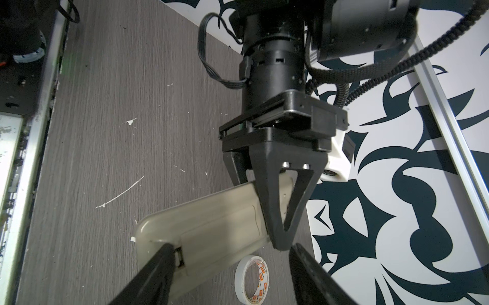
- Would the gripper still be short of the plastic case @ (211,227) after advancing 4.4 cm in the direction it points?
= no
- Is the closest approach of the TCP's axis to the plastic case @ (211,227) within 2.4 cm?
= yes
